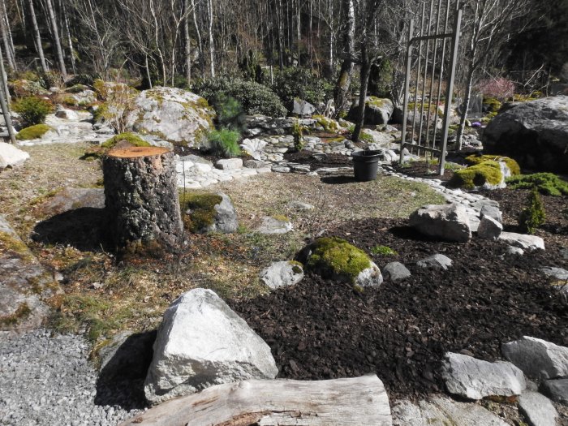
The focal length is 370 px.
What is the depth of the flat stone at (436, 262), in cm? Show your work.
Edges: (416, 262), (452, 265)
True span: about 35.5 cm
Span in pixels = sqrt((452 - 416)^2 + (265 - 262)^2) = 36 px
Depth = focal length * true span / span in pixels = 370 * 35.5 / 36 = 364.9 cm
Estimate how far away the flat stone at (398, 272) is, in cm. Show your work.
Edges: (382, 271), (410, 271)
True span: about 26.1 cm
Span in pixels = 410 - 382 = 28 px
Depth = focal length * true span / span in pixels = 370 * 26.1 / 28 = 344.9 cm
